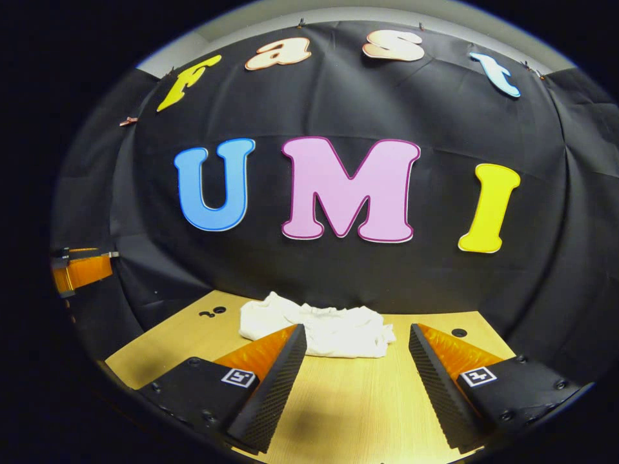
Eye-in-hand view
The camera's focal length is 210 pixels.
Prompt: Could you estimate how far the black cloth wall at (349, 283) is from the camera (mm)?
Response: 621 mm

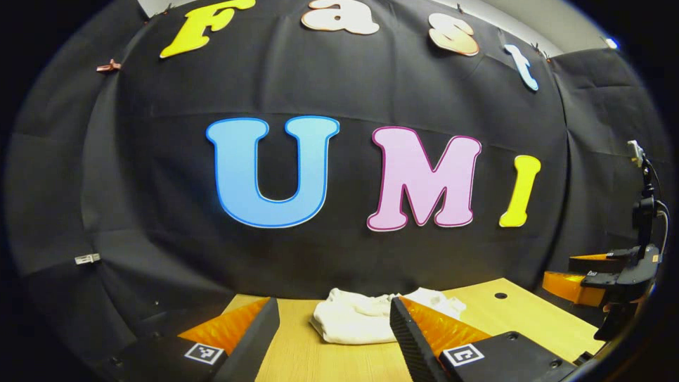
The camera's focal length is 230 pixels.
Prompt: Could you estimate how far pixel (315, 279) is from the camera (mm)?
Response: 648 mm

